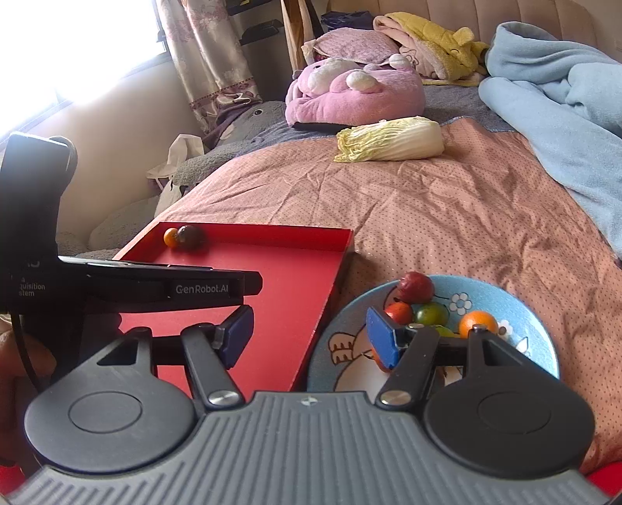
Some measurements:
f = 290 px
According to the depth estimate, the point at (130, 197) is 1259 millimetres from the camera.
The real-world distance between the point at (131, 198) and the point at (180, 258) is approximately 1141 millimetres.
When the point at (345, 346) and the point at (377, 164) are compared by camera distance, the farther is the point at (377, 164).
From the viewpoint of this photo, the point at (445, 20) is 1243 millimetres away.
